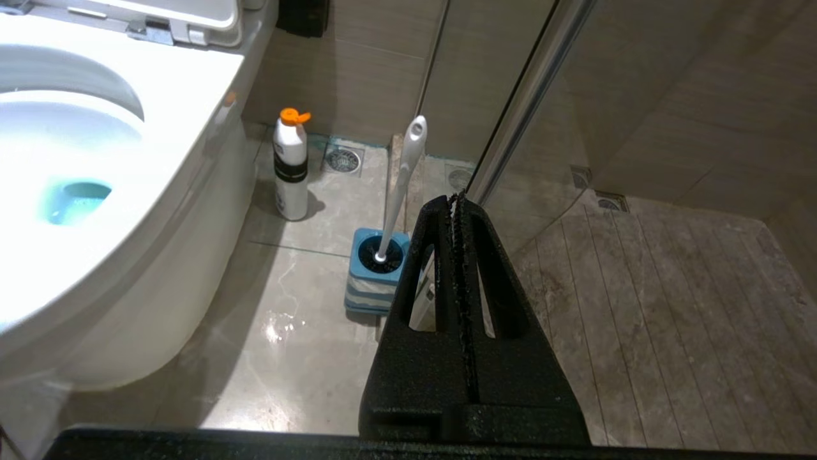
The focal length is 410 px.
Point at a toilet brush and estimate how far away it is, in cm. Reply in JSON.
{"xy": [378, 245], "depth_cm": 72.8}
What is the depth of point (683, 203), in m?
1.238
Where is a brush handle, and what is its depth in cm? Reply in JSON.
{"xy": [418, 130], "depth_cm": 51.6}
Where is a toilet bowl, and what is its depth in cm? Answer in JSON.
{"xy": [129, 170], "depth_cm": 42.4}
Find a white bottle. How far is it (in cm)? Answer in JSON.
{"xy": [290, 135], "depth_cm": 73.6}
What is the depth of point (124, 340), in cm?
59.3
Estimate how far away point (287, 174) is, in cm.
79.5
